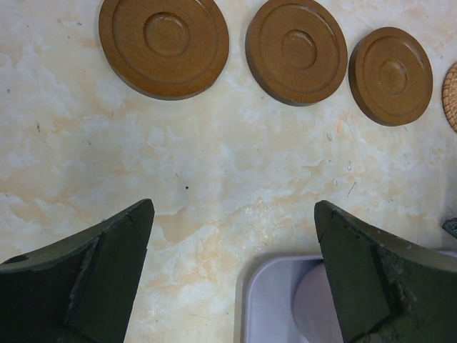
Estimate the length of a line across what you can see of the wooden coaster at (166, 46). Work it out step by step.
Physical size ~ 10.5 cm
Edge pixels: (103, 50), (228, 50)
Apparent size = 228 - 103 = 125 px
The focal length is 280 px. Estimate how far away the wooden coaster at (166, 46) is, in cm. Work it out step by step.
Depth = focal length * physical size / apparent size = 280 * 10.5 / 125 = 23.5 cm
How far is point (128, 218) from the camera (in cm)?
11.8
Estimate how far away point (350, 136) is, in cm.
29.8
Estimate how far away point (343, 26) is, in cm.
30.1
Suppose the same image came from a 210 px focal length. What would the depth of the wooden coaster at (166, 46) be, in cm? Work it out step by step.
Depth = focal length * physical size / apparent size = 210 * 10.5 / 125 = 17.6 cm
